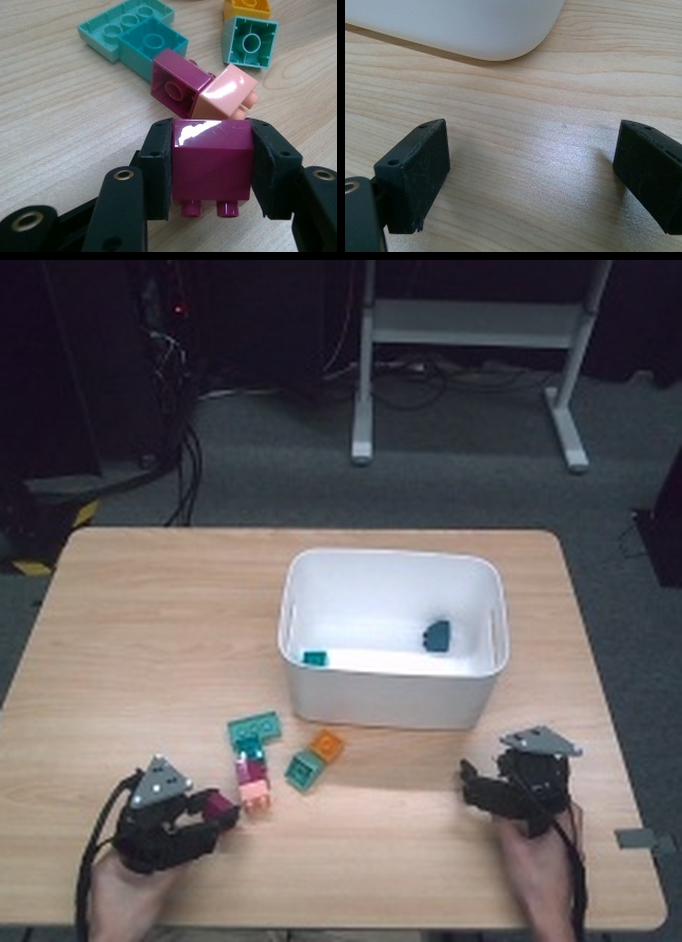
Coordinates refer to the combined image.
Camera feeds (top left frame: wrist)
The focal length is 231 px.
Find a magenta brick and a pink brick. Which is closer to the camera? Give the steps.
Magenta brick: at (211, 157), depth ≈ 8.7 cm
Pink brick: at (224, 95), depth ≈ 11.9 cm
Compare the depths: 8.7 < 11.9
Closer: magenta brick
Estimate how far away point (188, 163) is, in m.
0.09
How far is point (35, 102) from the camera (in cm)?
13.4
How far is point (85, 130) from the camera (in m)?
0.13
